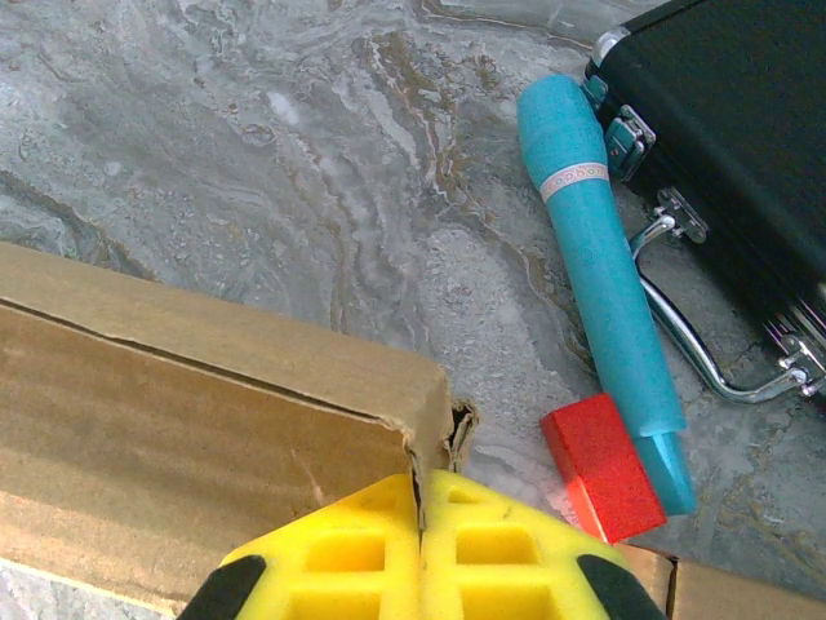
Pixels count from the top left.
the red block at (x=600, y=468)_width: 4 centimetres
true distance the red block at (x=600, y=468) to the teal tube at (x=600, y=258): 10 centimetres
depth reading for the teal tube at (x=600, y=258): 25 centimetres
